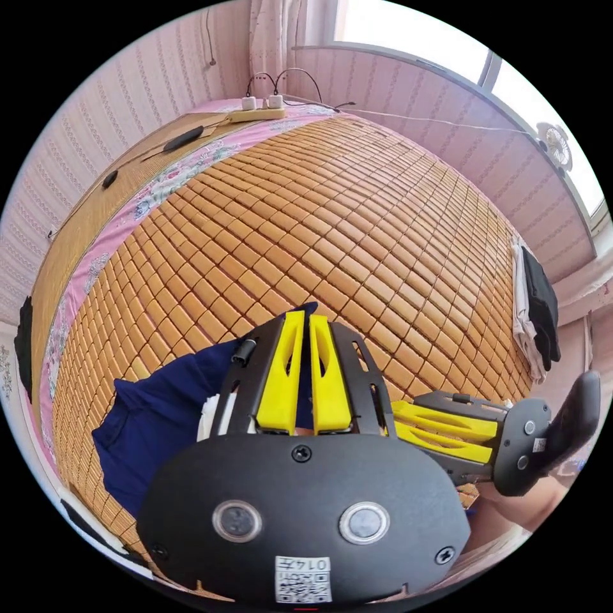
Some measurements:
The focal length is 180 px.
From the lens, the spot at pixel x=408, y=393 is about 17 centimeters away.
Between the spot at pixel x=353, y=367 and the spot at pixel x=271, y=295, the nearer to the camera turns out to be the spot at pixel x=353, y=367.
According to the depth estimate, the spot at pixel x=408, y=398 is 17 centimeters from the camera.
